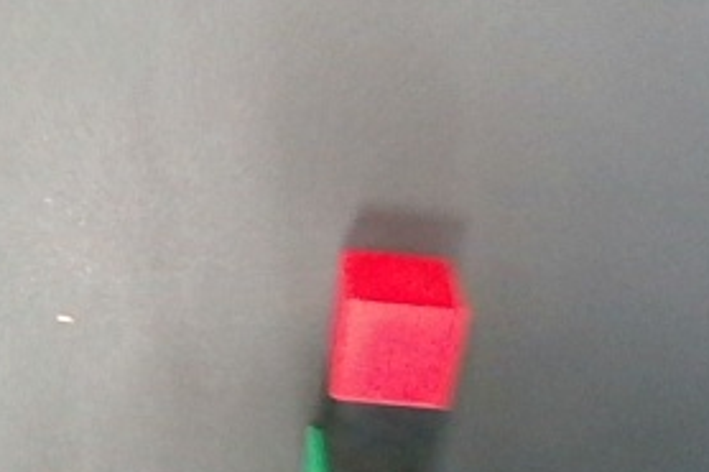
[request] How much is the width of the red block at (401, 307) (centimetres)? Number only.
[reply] 3.7
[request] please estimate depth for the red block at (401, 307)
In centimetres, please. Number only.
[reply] 27.9
